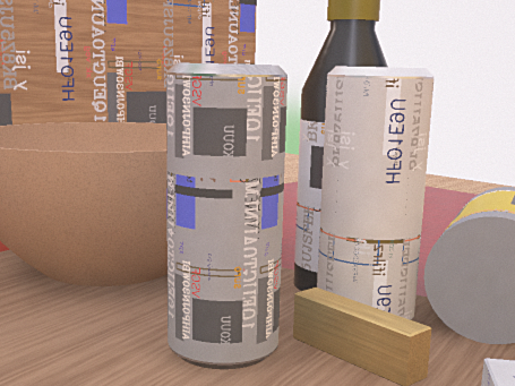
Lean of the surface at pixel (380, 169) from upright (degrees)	0°
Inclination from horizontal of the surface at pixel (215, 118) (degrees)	90°
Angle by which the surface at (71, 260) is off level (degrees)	48°
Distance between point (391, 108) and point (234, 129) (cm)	8.7 cm
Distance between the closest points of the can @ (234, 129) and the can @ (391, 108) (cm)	3.7 cm
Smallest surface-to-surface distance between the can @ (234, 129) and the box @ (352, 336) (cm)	1.1 cm
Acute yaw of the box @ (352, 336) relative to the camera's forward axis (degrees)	42°
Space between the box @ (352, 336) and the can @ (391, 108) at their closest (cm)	1.1 cm
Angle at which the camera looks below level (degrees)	10°
